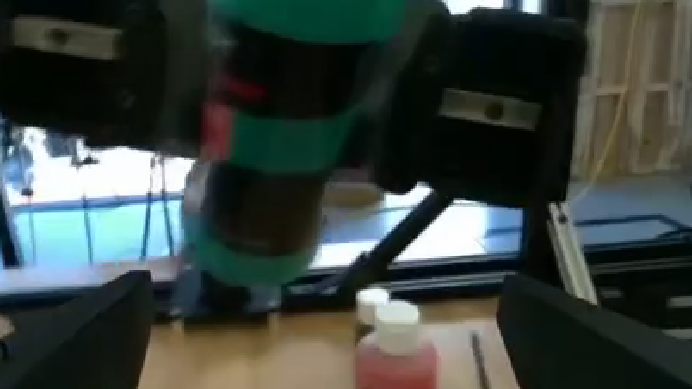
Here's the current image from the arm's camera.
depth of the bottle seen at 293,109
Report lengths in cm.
approx. 9.1 cm
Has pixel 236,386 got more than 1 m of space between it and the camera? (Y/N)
N
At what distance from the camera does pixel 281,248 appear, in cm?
approx. 11.2 cm
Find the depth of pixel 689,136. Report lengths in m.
approx. 3.354 m
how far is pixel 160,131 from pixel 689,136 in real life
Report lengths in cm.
approx. 374.6 cm
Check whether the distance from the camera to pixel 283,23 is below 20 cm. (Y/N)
Y
